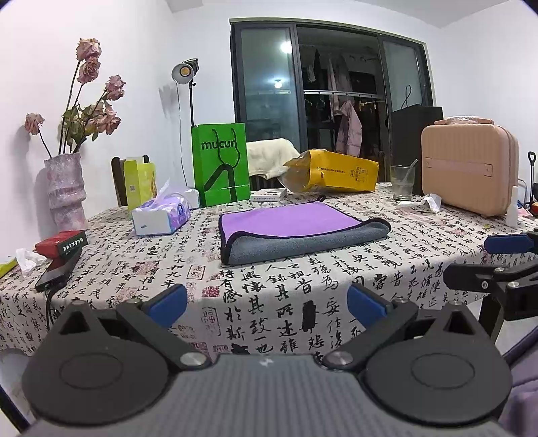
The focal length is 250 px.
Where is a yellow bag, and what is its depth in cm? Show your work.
Pixel: (316, 170)
Edge pixels: (329, 151), (329, 188)
Span in the image = 188 - 151 = 37 px
Actual span ≈ 11.8 cm
Depth = focal length * actual span / span in the image = 250 * 11.8 / 37 = 79.7 cm
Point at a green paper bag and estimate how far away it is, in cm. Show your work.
Pixel: (219, 146)
Edge pixels: (193, 166), (247, 161)
Span in the image = sqrt((247 - 193)^2 + (166 - 161)^2) = 54 px
Actual span ≈ 18.7 cm
Depth = focal length * actual span / span in the image = 250 * 18.7 / 54 = 86.6 cm
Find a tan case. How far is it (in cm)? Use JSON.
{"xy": [469, 163], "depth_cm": 46.9}
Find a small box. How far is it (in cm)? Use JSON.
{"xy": [268, 195], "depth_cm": 81.9}
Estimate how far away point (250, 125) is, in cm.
232.7
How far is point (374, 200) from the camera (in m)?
0.716
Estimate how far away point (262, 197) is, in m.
0.820
